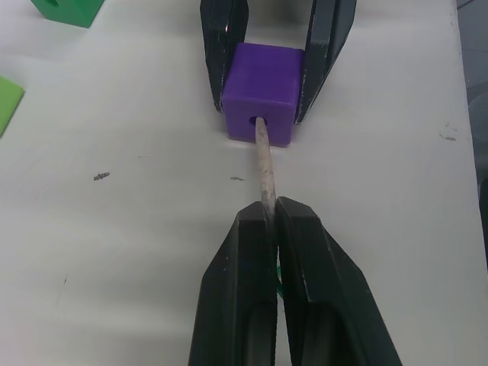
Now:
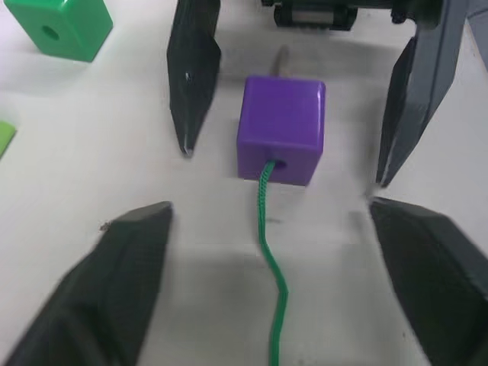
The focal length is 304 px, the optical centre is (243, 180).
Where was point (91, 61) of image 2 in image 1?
[88, 27]
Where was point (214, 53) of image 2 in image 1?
moved
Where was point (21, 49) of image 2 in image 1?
[25, 13]
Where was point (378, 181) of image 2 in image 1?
moved
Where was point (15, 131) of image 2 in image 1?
[23, 92]
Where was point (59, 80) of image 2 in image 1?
[60, 45]
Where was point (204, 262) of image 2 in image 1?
[179, 211]
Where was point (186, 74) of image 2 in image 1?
moved
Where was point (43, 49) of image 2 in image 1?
[44, 14]
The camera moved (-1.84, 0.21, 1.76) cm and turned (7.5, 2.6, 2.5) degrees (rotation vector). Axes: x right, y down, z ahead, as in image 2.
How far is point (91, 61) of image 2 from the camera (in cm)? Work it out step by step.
Match in image 1: (88, 27)
Lens distortion: small
Without the rotation = (88, 27) rotated by (-7.5, -2.6, -2.5) degrees = (74, 78)
Parallax in x = 74 - 91 = -17 px
Pixels from centre = 74 - 243 = -169 px
Depth = (focal length * move right - pixels from centre * move ahead) / parallax = (304 * (-1.84) - (-169) * 1.76) / (-17) = (-559.36 - (-297.44)) / (-17) = -261.92 / (-17) = 15.4 cm
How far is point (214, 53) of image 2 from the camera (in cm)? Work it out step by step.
Match in image 1: it moved, so can't triangulate
Estimated depth ≈ 13.6 cm
